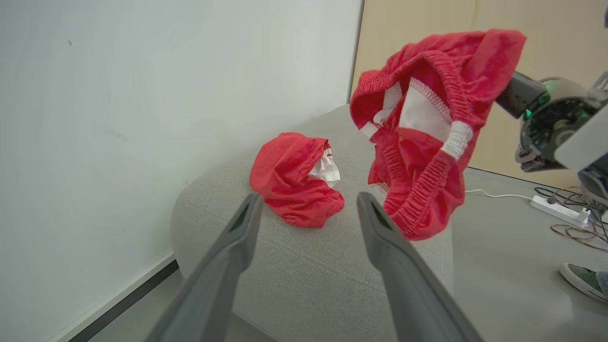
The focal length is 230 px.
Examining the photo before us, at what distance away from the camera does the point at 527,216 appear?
39.17 inches

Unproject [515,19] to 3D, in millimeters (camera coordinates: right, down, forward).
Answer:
(956, -734, 971)

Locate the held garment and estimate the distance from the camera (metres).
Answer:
[427,143], 0.170 metres

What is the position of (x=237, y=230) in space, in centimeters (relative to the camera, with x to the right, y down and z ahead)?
(-2.4, 1.8, 8.4)

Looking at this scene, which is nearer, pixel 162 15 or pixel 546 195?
pixel 162 15

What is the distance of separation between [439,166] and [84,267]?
66.9 centimetres

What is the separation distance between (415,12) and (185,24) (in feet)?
3.831

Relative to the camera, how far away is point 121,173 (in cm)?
48.7

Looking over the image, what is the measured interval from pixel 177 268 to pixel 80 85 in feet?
1.754

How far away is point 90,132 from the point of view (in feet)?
1.365

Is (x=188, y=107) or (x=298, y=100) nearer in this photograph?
(x=188, y=107)

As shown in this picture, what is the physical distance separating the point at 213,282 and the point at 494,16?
1.526 metres

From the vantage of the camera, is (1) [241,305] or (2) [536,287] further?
(2) [536,287]

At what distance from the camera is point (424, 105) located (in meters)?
0.170

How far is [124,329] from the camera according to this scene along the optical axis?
53.5cm

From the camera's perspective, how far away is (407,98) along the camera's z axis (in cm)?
17.9

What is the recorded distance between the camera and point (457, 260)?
0.780 meters

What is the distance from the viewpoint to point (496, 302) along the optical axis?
2.108 ft
